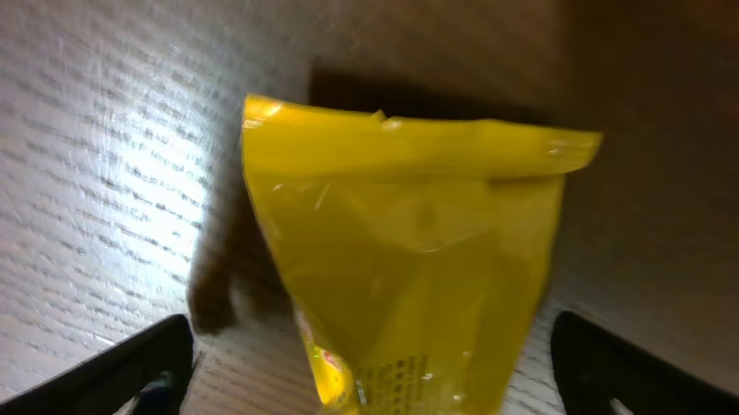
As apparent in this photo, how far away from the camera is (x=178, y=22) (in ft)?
0.23

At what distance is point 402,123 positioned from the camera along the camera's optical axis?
0.07 m

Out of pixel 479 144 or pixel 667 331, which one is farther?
pixel 667 331

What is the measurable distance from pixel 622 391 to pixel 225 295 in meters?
0.09

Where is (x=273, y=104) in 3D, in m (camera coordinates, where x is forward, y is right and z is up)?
(0.066, -0.016, 0.018)

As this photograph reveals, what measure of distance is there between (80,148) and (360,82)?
6.2 centimetres

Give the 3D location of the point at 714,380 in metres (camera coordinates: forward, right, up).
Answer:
(0.108, 0.101, -0.051)

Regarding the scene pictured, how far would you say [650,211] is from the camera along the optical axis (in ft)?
0.28

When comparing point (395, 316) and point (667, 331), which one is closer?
point (395, 316)

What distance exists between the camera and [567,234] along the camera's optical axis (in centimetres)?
8.8

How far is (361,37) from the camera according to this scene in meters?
0.07

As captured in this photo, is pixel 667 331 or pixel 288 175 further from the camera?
pixel 667 331

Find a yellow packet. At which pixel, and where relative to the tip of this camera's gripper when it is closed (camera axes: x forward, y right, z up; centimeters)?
[403,265], offset (-2.5, 0.7, 2.4)

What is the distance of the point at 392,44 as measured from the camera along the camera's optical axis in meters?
0.07

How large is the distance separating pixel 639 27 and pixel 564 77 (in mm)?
15

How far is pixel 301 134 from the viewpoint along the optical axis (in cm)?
6.6

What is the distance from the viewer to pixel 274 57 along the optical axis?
0.07 meters

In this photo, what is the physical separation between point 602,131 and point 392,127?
0.05 metres
